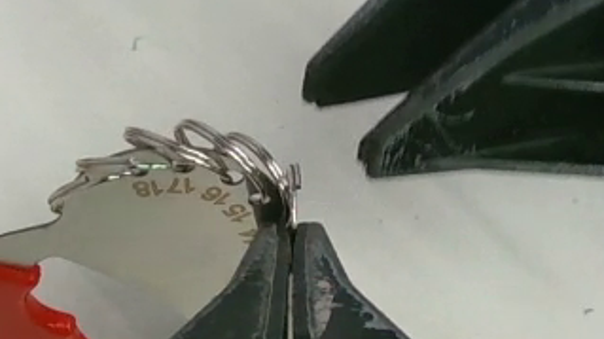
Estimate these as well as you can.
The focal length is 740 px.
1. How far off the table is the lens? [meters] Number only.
0.249
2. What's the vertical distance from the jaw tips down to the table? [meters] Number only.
0.129
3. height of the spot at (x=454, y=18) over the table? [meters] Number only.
0.142
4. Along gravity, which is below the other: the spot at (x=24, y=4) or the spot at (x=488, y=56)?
spot at (x=24, y=4)
